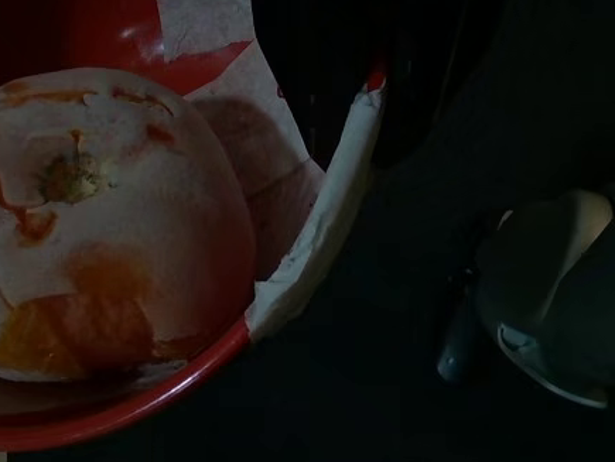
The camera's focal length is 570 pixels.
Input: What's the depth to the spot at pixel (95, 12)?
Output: 6.4 inches
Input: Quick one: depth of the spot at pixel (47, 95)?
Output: 4.5 inches
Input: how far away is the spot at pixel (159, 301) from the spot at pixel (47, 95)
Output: 1.9 inches
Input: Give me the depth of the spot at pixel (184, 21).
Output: 5.8 inches
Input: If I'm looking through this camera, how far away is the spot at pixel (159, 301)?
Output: 4.0 inches
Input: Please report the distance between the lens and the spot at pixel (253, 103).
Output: 5.4 inches
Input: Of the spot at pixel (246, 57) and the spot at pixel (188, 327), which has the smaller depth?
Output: The spot at pixel (188, 327)
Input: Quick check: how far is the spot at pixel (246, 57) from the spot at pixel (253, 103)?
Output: 0.5 inches
